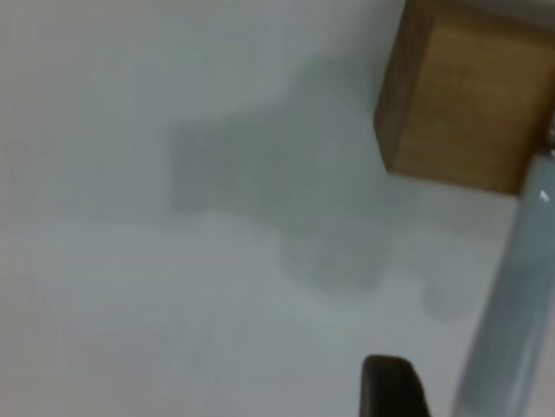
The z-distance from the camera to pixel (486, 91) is 15.7 centimeters.
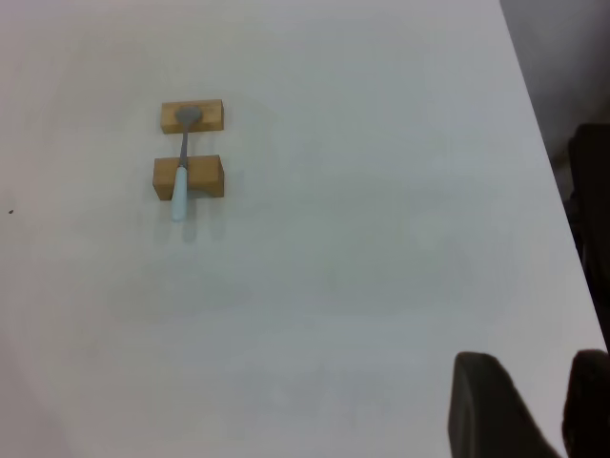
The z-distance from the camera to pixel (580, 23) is 95.4 centimeters.
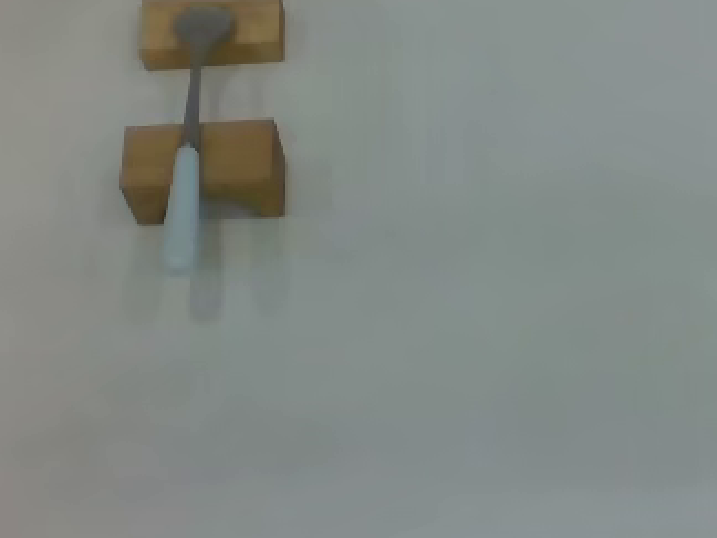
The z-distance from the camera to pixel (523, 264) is 57.1 centimeters.
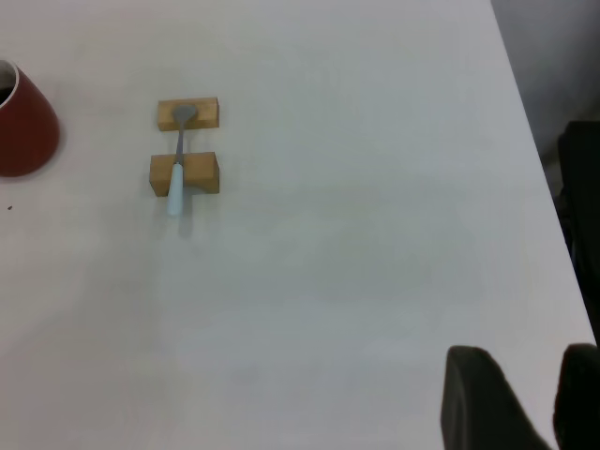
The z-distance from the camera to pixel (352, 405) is 48.4 centimeters.
